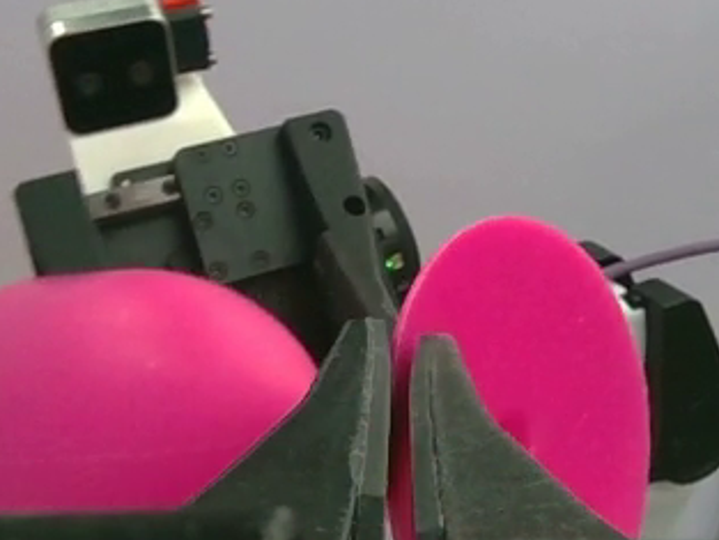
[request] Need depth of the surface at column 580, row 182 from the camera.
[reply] ~88.9 centimeters
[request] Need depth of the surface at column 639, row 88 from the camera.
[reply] ~86.3 centimeters
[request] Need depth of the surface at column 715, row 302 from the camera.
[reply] ~94.5 centimeters
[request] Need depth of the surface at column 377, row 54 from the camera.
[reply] ~83.5 centimeters
